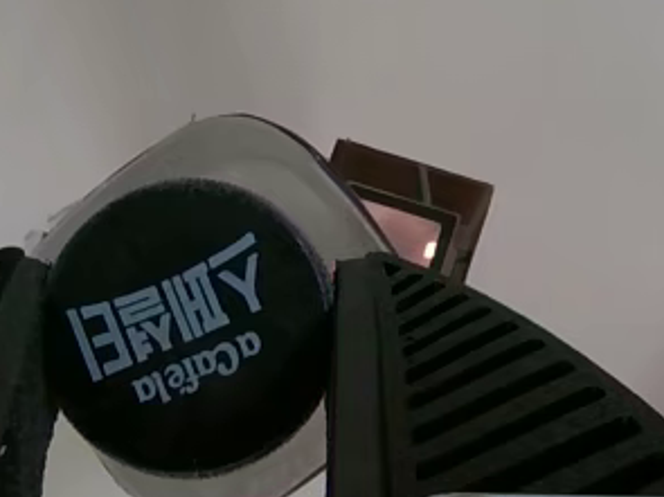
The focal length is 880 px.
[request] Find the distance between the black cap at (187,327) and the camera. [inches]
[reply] 4.6 inches
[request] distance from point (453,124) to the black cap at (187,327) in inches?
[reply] 8.8 inches
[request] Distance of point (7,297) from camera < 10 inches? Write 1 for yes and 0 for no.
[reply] 1
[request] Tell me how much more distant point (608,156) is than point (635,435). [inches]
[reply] 9.0 inches
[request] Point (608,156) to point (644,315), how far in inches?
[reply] 2.2 inches
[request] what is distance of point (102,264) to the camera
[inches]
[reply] 4.6 inches
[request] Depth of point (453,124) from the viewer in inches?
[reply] 12.7 inches
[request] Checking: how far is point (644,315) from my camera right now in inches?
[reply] 12.3 inches
